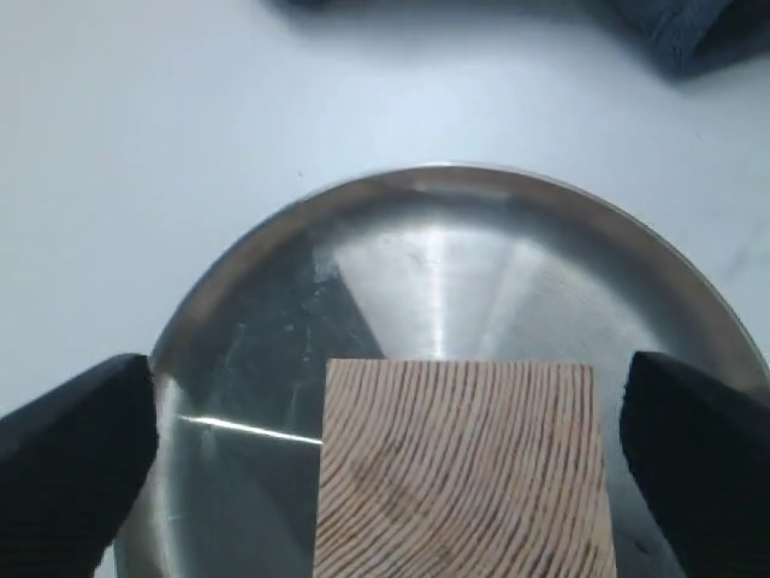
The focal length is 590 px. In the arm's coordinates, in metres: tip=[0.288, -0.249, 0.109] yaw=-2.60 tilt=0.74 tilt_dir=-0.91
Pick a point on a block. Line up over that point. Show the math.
Block: at (463, 471)
Where the gripper would land: (408, 441)
Offset right in the image ≈ 0.015 m
Offset up in the image ≈ -0.008 m
Image right, in the arm's axes = (cos(yaw), sin(yaw)) = (cos(-2.60), sin(-2.60)) = (-0.857, -0.516)
Image up, in the arm's axes = (-sin(yaw), cos(yaw)) = (0.516, -0.857)
Move = offset right * image right + offset up * image up = 0.015 * (-0.857, -0.516) + (-0.008) * (0.516, -0.857) = (-0.017, -0.001) m
Goal = tip + move = (0.288, -0.249) + (-0.017, -0.001) = (0.271, -0.250) m
Length of the move = sqrt((-0.017)^2 + (-0.001)^2) = 0.017 m
Already lined up (within 0.02 m)? 0.017 < 0.02, so yes
